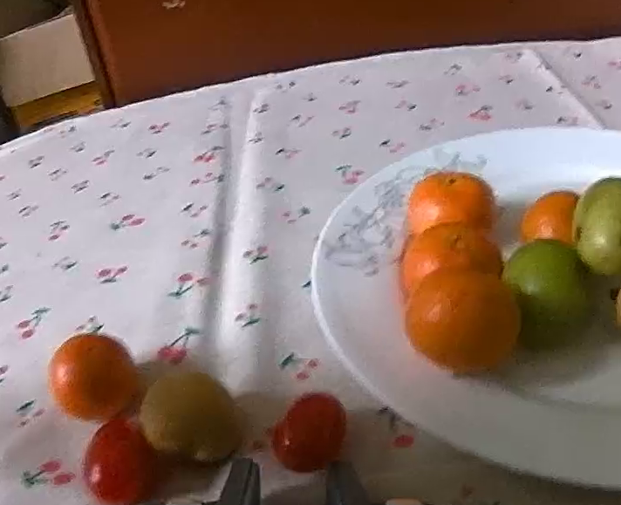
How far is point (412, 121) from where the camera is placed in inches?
13.66

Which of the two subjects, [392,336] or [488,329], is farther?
[392,336]

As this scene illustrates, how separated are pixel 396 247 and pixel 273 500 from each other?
4.26 inches

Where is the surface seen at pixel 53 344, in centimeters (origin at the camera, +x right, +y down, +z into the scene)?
(-10.0, 3.4, 23.8)

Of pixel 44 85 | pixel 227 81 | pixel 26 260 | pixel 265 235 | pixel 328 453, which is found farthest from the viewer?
pixel 44 85

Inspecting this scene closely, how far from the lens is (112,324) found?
0.243 meters

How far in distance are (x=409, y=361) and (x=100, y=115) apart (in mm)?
321

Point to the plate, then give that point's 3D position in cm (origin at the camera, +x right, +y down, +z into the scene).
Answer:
(543, 448), at (5.8, 4.8, 14.9)

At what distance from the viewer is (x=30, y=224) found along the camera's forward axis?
12.91 inches

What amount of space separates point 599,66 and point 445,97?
0.375ft

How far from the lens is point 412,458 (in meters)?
0.168

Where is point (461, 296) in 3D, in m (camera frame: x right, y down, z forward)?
(0.040, 0.011, 0.168)

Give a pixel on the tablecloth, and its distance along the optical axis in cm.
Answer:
(159, 172), 34.9 cm

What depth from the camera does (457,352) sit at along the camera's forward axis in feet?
0.549

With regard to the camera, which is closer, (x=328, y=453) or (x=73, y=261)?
(x=328, y=453)

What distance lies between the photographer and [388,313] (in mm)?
205

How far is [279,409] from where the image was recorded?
0.193 m

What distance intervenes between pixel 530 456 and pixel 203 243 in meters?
0.172

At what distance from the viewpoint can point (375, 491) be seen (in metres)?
0.161
